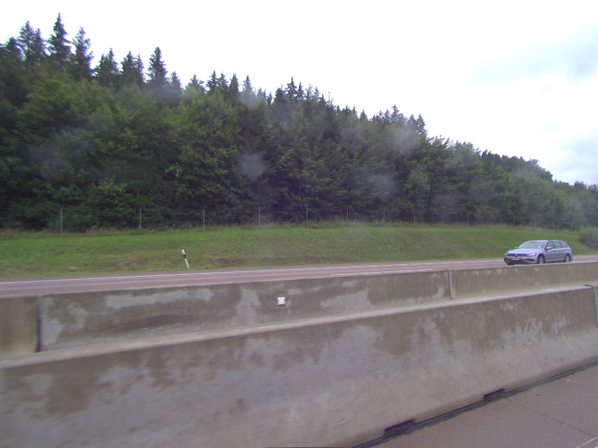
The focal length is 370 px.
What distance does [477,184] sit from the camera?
49908mm

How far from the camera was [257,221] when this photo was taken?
126 ft

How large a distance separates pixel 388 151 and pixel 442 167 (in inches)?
279

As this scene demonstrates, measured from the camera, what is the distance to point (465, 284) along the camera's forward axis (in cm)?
680

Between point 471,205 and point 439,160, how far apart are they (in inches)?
314

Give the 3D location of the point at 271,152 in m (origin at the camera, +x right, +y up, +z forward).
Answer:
(-2.82, 7.04, 37.89)

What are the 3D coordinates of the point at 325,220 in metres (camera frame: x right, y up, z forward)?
(2.71, 0.29, 37.25)

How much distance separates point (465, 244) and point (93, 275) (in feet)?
131

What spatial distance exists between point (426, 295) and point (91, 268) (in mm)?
5355

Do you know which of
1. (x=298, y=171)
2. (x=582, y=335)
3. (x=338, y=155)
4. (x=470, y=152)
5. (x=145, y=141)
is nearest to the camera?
(x=582, y=335)

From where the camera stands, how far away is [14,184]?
2940 cm

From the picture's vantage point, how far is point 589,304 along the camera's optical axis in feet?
15.1

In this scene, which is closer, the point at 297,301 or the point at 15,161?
the point at 297,301

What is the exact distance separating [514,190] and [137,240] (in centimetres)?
5758

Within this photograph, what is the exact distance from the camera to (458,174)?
49949 mm

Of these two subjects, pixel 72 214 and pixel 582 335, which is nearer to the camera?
pixel 582 335

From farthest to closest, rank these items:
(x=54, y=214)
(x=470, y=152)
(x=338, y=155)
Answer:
(x=470, y=152), (x=338, y=155), (x=54, y=214)

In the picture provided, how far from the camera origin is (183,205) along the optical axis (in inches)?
1319

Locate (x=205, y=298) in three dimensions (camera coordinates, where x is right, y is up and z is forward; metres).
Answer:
(-1.12, -0.86, 4.42)

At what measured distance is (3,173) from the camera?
29.2 m

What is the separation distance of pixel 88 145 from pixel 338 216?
75.7ft

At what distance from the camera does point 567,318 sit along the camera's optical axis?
4.31m

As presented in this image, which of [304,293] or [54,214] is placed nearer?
[304,293]
